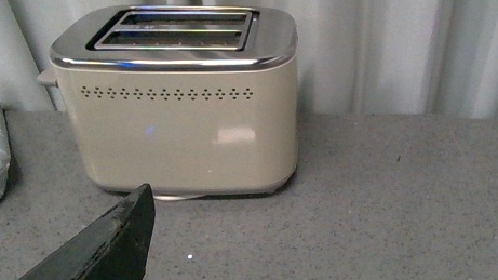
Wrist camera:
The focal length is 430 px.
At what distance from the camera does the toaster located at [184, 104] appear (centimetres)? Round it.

42 cm.

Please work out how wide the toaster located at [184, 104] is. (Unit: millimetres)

235 mm.

